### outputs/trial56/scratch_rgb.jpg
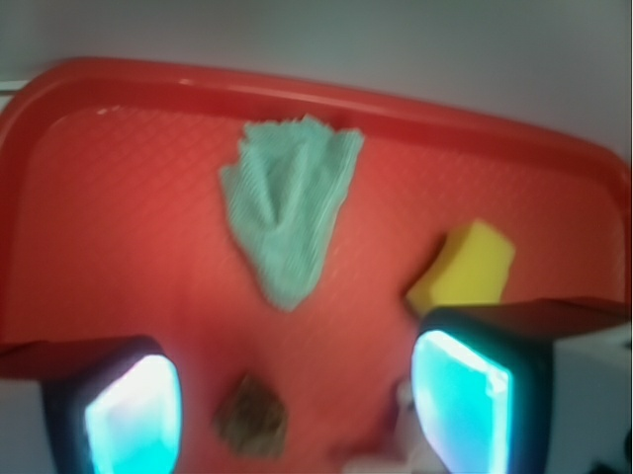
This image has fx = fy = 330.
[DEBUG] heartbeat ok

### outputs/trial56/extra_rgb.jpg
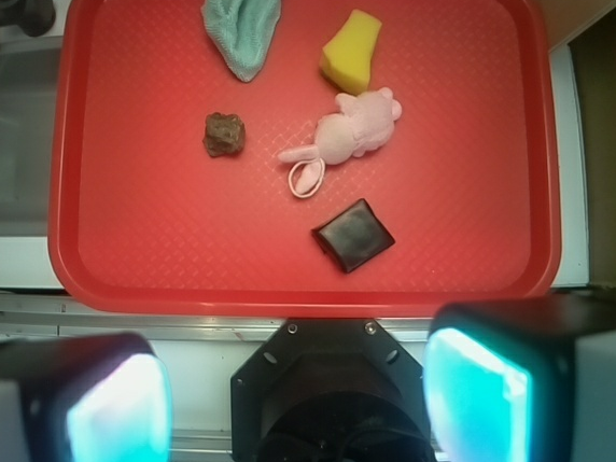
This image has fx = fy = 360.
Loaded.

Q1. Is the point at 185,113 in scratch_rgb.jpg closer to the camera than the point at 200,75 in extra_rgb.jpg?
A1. yep

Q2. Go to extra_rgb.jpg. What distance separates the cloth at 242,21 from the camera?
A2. 272 millimeters

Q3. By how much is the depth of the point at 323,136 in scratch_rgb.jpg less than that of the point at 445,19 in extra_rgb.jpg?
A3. 134 millimeters

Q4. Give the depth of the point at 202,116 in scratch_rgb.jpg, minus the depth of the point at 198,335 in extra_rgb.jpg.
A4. -112 millimeters

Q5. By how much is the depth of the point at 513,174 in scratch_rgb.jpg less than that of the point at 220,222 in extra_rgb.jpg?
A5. 88 millimeters

